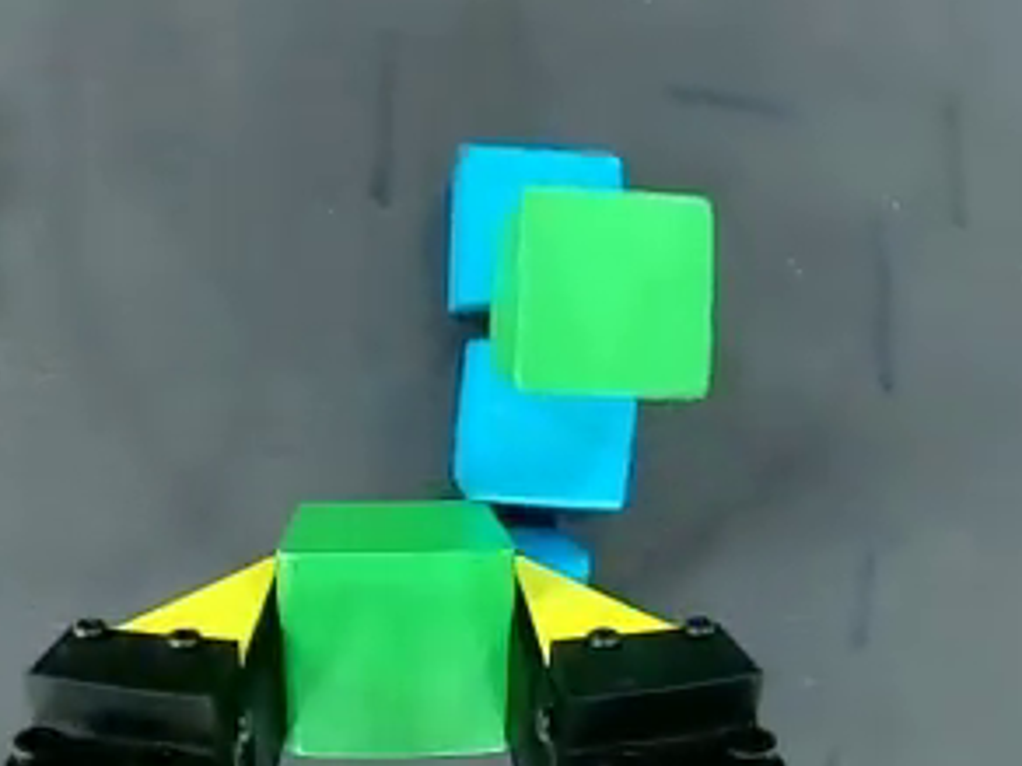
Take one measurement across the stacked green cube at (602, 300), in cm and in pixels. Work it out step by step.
True size: about 3.0 cm
Edge pixels: (598, 395), (608, 189)
Apparent size = sqrt((608 - 598)^2 + (395 - 189)^2) = 206 px
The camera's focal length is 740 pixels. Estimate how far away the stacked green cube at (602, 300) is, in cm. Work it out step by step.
Distance = focal length * true size / apparent size = 740 * 3.0 / 206 = 10.8 cm
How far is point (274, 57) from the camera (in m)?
0.17
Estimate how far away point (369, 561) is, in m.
0.09
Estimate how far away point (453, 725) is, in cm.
8.5
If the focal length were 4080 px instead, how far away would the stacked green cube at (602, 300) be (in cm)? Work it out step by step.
Distance = focal length * true size / apparent size = 4080 * 3.0 / 206 = 59.4 cm
